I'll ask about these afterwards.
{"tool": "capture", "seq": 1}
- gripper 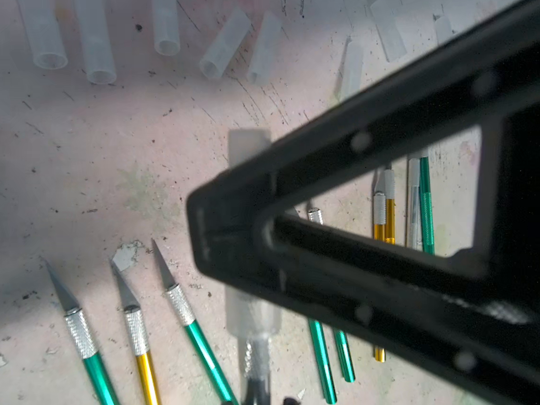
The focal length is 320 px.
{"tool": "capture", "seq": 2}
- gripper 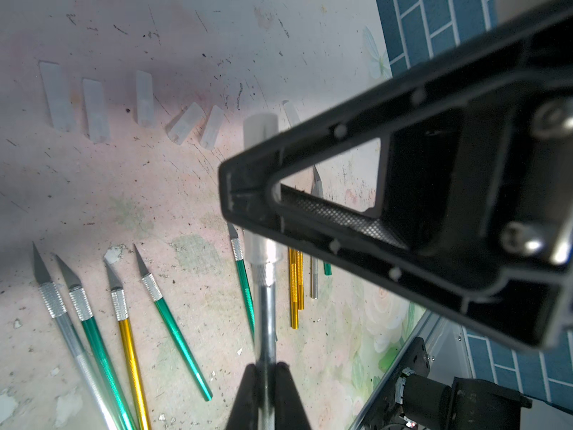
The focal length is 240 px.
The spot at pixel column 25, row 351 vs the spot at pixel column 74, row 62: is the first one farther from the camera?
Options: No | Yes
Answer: No
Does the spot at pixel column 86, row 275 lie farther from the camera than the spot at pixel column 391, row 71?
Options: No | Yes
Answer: No
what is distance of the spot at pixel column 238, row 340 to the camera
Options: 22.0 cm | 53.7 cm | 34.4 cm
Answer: 22.0 cm
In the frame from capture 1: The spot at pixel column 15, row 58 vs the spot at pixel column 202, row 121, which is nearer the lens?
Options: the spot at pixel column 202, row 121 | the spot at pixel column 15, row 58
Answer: the spot at pixel column 15, row 58
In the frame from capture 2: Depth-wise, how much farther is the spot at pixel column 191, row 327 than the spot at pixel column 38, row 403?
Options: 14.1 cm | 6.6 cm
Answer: 6.6 cm
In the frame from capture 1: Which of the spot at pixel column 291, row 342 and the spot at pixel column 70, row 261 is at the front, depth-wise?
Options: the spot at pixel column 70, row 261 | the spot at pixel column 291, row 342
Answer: the spot at pixel column 70, row 261
